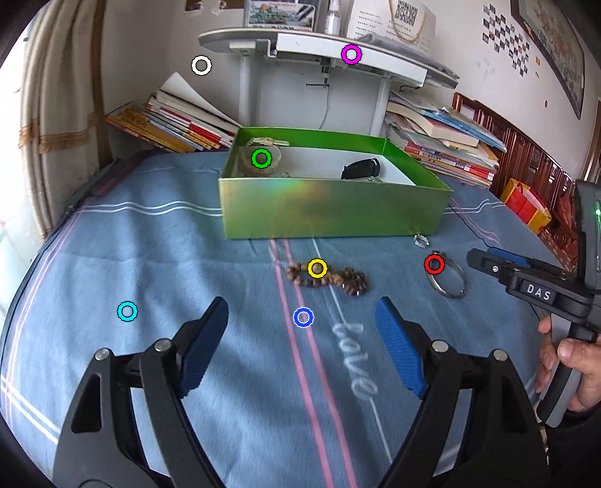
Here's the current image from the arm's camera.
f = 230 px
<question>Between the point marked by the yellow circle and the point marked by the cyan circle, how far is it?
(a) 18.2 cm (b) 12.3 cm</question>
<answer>(a) 18.2 cm</answer>
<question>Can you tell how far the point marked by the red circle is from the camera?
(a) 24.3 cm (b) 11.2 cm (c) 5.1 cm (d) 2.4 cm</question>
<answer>(a) 24.3 cm</answer>
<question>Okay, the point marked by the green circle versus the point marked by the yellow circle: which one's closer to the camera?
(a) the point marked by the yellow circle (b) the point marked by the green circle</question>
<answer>(a) the point marked by the yellow circle</answer>
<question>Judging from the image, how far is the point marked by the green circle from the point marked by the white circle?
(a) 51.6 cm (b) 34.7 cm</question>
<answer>(b) 34.7 cm</answer>
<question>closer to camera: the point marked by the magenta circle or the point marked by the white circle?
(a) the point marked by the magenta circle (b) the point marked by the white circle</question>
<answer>(a) the point marked by the magenta circle</answer>
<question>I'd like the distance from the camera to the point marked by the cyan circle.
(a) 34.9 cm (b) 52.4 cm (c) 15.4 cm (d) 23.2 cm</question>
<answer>(c) 15.4 cm</answer>
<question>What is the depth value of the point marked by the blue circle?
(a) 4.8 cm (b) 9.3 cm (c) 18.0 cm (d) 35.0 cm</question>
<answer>(c) 18.0 cm</answer>
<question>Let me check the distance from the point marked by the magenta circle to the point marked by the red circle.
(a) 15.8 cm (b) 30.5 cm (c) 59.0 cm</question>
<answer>(b) 30.5 cm</answer>
